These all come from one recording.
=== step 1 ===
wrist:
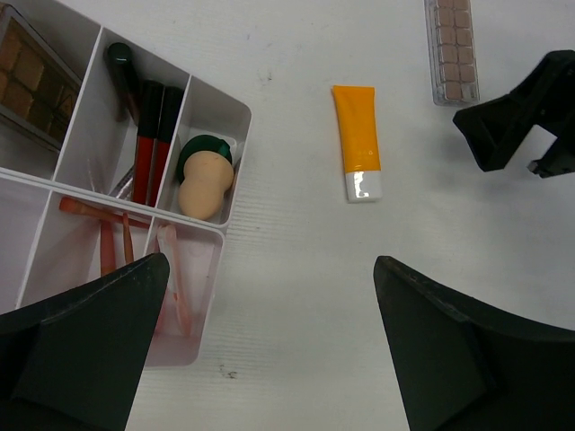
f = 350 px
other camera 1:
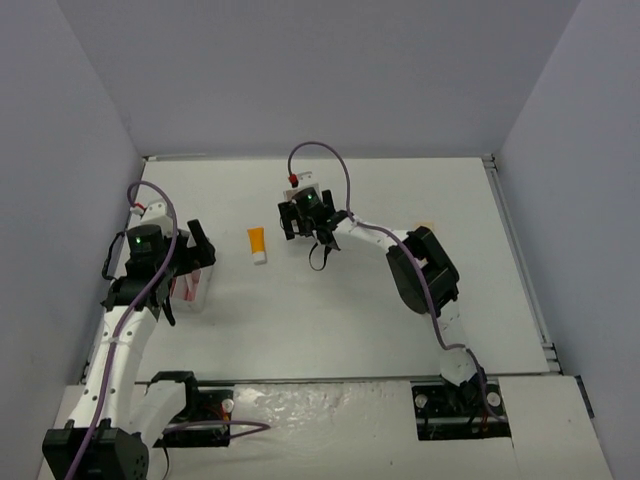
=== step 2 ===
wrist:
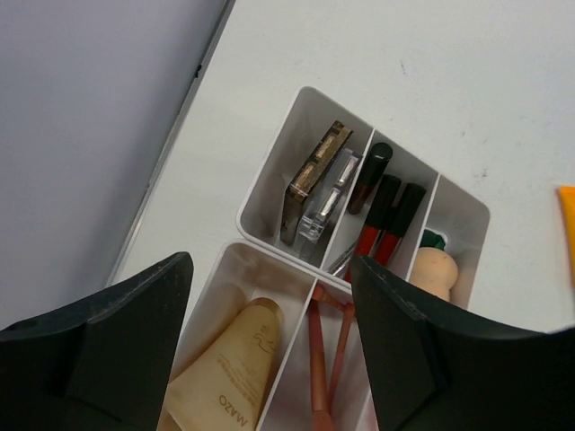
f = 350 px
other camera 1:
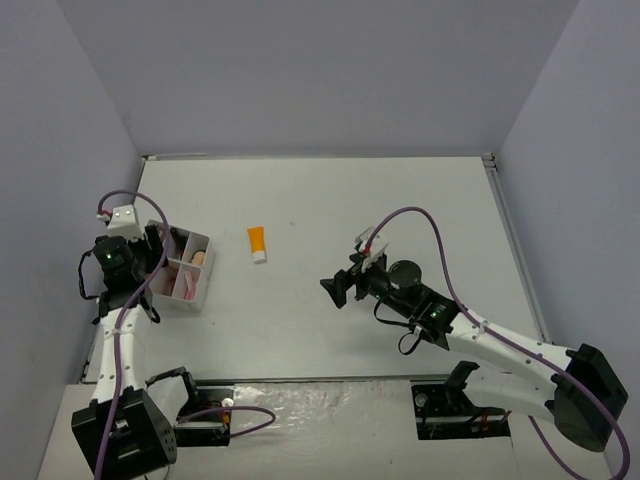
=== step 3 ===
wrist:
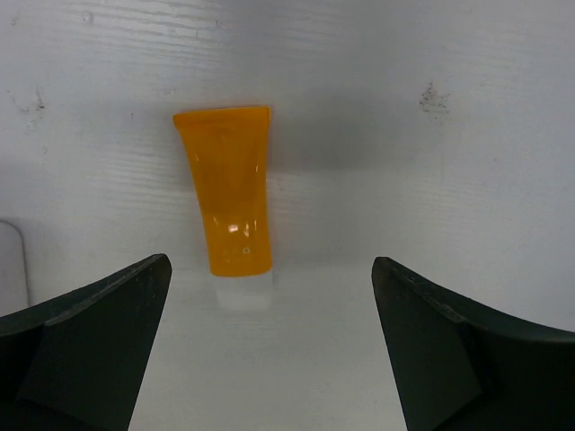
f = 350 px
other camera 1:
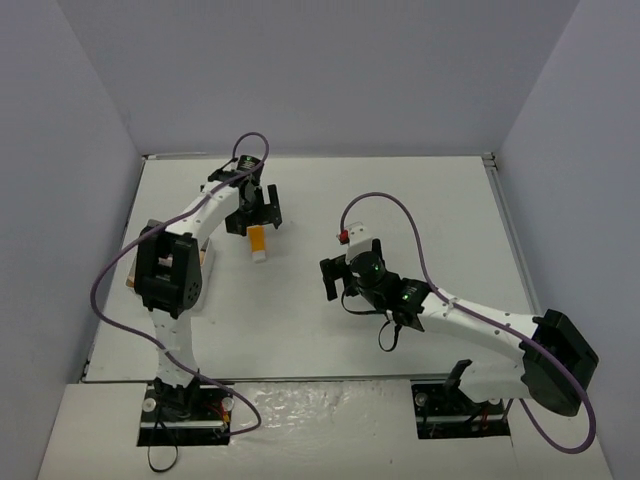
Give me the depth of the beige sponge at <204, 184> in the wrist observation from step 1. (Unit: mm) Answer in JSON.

{"answer_mm": 250}

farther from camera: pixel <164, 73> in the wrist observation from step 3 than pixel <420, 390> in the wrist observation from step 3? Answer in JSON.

{"answer": true}

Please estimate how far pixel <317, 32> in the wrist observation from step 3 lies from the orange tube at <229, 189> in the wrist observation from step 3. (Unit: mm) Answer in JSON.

{"answer_mm": 85}

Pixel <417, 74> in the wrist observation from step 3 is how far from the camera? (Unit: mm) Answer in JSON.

{"answer_mm": 175}

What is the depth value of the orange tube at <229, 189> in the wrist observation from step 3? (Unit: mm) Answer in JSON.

{"answer_mm": 178}

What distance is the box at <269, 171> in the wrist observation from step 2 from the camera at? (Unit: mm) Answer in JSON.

{"answer_mm": 191}

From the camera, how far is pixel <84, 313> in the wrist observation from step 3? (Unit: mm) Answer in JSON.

{"answer_mm": 86}

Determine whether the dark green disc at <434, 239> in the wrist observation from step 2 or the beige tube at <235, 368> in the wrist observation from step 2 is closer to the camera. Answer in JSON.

{"answer": "beige tube"}

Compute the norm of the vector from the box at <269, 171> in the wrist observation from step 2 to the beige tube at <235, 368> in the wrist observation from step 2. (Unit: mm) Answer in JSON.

{"answer_mm": 106}

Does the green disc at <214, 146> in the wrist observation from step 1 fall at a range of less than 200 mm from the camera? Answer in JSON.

{"answer": false}

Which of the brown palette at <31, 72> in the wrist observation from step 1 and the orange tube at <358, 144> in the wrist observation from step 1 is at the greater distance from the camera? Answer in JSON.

{"answer": "orange tube"}

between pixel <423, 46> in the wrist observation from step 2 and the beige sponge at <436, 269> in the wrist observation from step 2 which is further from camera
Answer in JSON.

{"answer": "pixel <423, 46> in the wrist observation from step 2"}

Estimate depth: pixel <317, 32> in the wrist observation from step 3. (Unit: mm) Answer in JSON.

{"answer_mm": 161}

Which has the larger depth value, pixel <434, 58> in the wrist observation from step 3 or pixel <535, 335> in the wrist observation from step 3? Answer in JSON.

{"answer": "pixel <434, 58> in the wrist observation from step 3"}

